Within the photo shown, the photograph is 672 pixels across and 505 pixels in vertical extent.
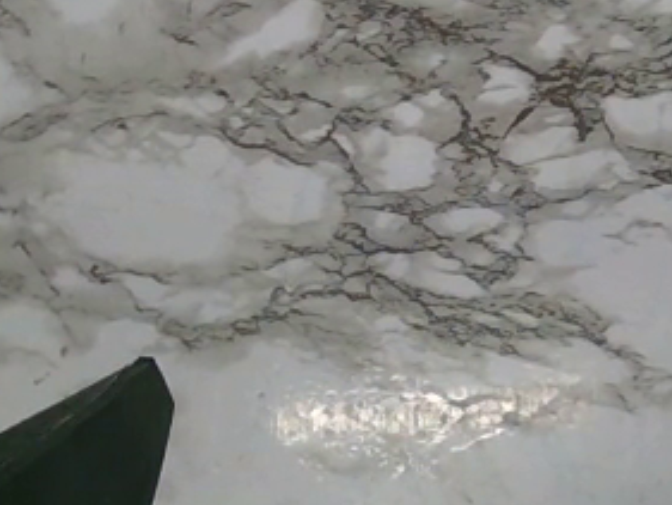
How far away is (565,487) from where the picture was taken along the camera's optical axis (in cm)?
29.4

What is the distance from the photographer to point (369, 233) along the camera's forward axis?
0.33 meters

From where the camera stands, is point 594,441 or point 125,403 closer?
point 125,403

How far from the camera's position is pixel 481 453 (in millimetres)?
304

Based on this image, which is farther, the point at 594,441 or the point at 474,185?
the point at 474,185

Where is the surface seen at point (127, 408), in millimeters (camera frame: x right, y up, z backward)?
(-29, -22, -138)

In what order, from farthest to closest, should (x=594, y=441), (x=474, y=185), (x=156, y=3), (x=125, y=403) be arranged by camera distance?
(x=156, y=3) > (x=474, y=185) > (x=594, y=441) > (x=125, y=403)

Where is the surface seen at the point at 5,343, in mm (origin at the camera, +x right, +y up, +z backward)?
(-119, -33, -360)

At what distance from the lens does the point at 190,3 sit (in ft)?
1.22

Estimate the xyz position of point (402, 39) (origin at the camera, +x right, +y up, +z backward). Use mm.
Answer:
(25, 78, -346)

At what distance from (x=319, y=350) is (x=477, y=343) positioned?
55 millimetres

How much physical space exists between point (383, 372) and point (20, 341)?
5.37 inches

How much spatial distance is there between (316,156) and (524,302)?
0.09 metres

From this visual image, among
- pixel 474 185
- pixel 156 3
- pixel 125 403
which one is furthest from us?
pixel 156 3

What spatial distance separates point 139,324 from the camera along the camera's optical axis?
13.69 inches

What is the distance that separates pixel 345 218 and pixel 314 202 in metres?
0.01

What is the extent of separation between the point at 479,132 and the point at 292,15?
0.285ft

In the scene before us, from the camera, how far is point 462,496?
0.30 m

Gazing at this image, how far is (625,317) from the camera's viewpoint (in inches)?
11.86

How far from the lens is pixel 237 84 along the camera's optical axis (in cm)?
35.9

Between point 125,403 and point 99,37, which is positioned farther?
point 99,37

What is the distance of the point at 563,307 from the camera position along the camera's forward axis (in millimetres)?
308

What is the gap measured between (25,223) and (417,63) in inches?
6.24
